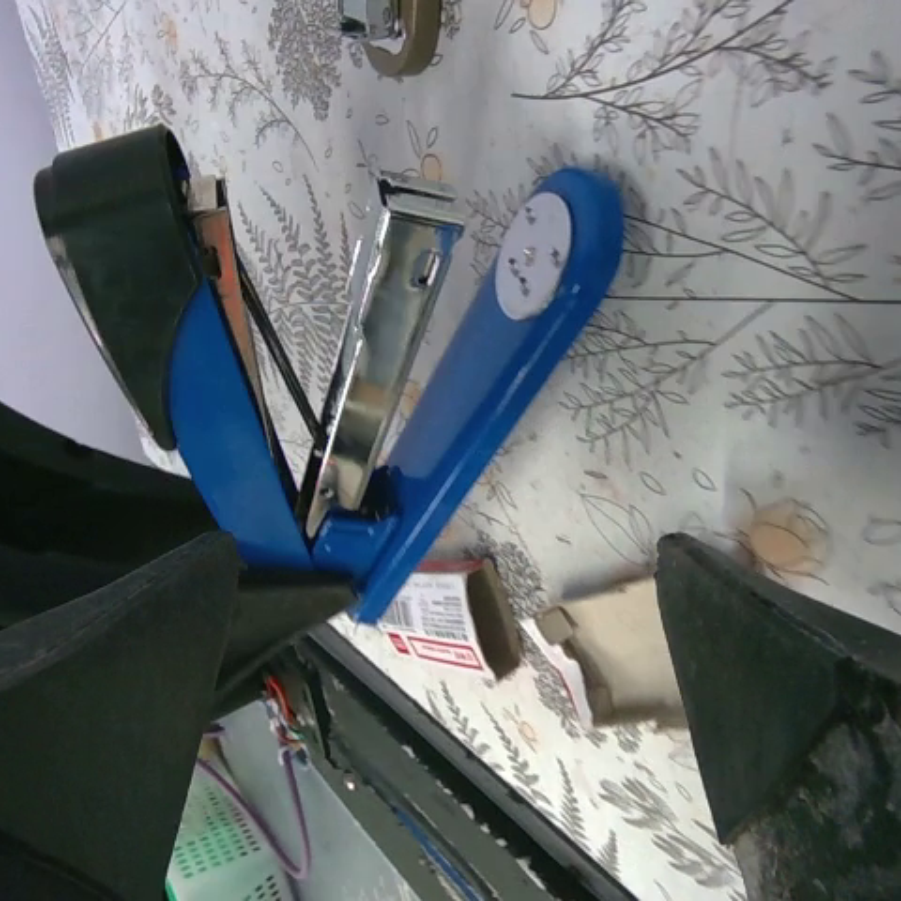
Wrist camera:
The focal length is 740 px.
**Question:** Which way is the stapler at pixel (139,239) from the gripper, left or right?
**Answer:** left

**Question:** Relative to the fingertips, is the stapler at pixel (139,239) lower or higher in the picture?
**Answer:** higher

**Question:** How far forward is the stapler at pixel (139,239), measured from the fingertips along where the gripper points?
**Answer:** 3.5 cm

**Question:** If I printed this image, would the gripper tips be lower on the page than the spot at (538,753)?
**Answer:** no

